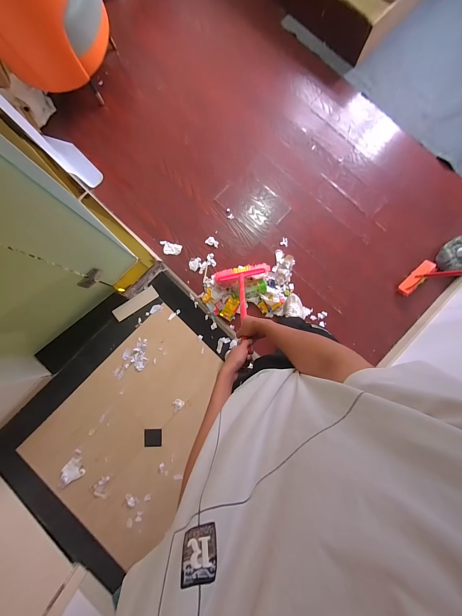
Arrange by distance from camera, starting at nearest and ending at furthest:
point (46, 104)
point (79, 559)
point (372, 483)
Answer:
1. point (372, 483)
2. point (79, 559)
3. point (46, 104)

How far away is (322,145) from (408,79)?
0.561 m

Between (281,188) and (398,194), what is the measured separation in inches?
24.51

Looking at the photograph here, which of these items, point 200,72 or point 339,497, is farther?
point 200,72

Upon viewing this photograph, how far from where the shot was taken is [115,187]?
1422 mm

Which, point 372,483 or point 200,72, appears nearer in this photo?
point 372,483

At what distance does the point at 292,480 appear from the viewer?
0.253 metres

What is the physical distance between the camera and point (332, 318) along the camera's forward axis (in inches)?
53.45

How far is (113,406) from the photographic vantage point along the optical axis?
136.7cm

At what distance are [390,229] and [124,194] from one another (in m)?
1.516

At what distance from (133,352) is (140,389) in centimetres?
21.0

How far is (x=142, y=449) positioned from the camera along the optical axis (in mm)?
1328

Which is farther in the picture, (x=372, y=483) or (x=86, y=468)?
(x=86, y=468)

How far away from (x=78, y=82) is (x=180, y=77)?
55.7 centimetres

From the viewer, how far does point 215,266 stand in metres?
1.412

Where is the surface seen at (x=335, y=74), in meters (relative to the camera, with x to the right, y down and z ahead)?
(0.597, -1.331, 1.399)

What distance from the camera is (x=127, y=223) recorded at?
140.2 centimetres

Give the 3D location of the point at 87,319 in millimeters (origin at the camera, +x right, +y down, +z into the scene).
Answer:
(-799, 63, 1362)

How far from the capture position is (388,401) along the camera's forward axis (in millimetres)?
248

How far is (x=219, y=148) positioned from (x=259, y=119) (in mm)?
280

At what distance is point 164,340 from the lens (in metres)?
1.400

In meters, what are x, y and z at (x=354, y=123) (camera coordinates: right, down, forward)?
(0.702, -1.051, 1.394)

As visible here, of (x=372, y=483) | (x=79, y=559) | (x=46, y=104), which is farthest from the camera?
(x=46, y=104)
